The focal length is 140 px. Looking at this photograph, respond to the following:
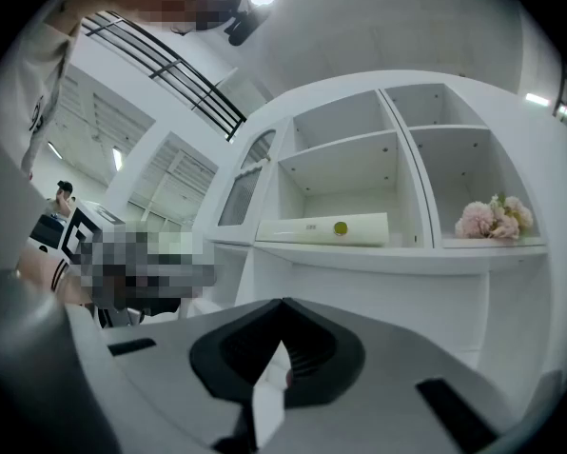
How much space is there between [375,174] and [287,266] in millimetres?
448

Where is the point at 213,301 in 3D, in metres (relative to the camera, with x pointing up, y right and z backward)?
(-0.314, -0.295, -0.531)

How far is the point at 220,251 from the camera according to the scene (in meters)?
0.562

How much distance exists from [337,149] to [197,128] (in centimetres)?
196.8

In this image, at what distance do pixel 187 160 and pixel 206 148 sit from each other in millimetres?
712

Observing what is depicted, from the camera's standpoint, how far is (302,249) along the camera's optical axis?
310mm

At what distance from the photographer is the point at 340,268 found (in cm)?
45.3

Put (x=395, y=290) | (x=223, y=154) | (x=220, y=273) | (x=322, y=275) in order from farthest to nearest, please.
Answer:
(x=223, y=154)
(x=220, y=273)
(x=322, y=275)
(x=395, y=290)

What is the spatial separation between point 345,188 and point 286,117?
0.453m

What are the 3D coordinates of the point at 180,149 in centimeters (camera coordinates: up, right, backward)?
(105.7, -139.5, -157.1)

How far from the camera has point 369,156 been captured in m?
0.374

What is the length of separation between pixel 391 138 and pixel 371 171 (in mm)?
138

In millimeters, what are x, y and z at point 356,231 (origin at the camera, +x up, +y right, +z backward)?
(-8, 132, -246)

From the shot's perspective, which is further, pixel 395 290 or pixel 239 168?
pixel 239 168

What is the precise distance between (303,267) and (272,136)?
23.66 inches

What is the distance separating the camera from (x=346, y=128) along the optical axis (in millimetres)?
576

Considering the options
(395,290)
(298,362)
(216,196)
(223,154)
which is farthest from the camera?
(223,154)

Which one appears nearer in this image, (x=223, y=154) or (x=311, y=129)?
(x=311, y=129)

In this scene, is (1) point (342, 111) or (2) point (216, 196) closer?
(1) point (342, 111)

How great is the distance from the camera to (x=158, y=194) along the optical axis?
2.155m

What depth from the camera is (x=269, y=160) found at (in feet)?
1.648

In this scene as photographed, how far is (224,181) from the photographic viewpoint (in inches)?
55.03

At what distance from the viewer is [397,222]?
410 millimetres
